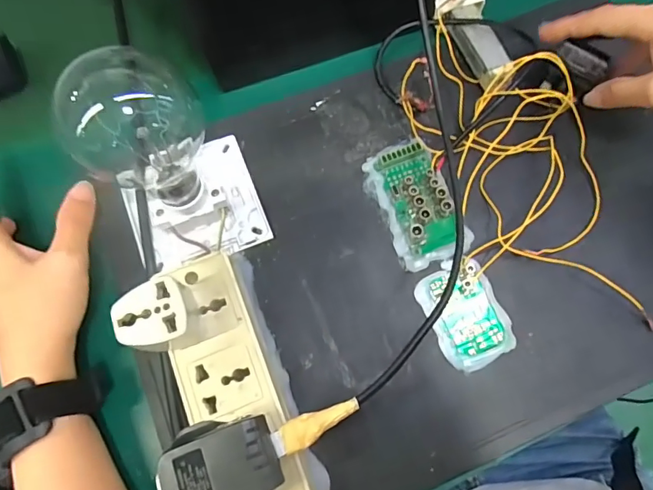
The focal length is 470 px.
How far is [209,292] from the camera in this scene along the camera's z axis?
299 mm

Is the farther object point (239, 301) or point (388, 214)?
point (388, 214)

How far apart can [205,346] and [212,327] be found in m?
0.012

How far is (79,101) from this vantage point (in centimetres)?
22.8

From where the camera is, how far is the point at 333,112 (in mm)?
365

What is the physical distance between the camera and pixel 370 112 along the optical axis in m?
0.365

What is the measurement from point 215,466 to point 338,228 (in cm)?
17.6

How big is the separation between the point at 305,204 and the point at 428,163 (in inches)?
3.71

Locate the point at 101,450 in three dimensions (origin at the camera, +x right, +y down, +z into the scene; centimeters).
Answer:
(-12.7, 11.7, 27.7)

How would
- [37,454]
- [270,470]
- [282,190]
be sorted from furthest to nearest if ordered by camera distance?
[282,190], [37,454], [270,470]

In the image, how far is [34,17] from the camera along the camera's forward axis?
717 mm

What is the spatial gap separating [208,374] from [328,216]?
0.134 metres

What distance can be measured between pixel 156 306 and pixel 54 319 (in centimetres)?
6.6

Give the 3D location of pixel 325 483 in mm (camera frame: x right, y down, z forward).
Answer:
(0, 144, 284)

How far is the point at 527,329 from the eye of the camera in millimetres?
305

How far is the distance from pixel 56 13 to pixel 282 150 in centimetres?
59.1

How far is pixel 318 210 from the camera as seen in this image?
0.344 m

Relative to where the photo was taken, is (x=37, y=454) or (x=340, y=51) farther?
(x=340, y=51)

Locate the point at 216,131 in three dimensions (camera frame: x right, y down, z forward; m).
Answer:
(-0.081, -0.085, 0.362)

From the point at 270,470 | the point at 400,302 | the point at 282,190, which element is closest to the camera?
the point at 270,470

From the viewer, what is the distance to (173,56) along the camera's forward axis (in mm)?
395

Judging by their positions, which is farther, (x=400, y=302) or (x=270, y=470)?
(x=400, y=302)

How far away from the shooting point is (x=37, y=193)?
0.372 meters
